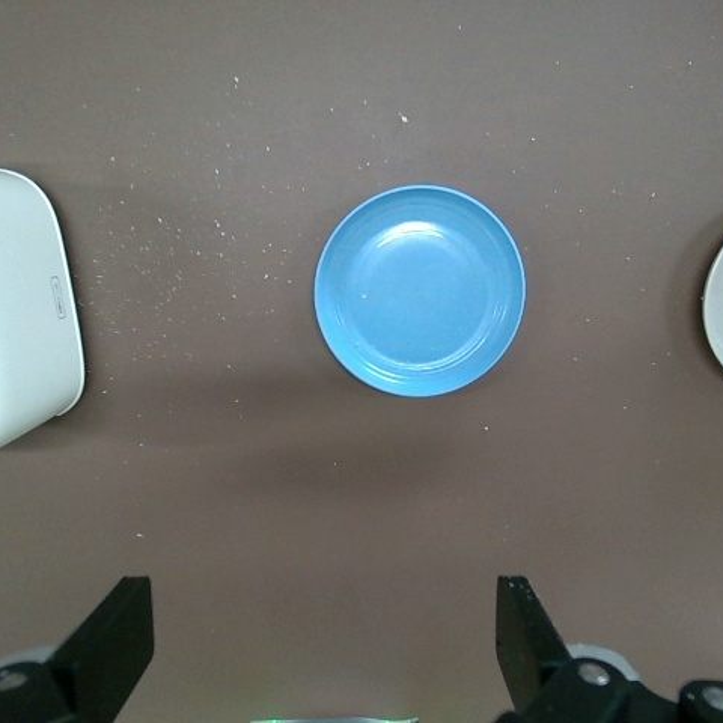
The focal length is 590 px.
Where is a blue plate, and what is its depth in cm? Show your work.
Location: (420, 279)
Edge pixels: (315, 290), (524, 290)
Apparent span = 524 − 315 = 209 px
Physical span ≈ 19.9 cm
Distance from the camera = focal length × physical span ÷ apparent span = 590 × 19.9 ÷ 209 = 56.2 cm
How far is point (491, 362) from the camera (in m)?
0.565
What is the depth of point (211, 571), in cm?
62.9
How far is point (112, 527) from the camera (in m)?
0.613
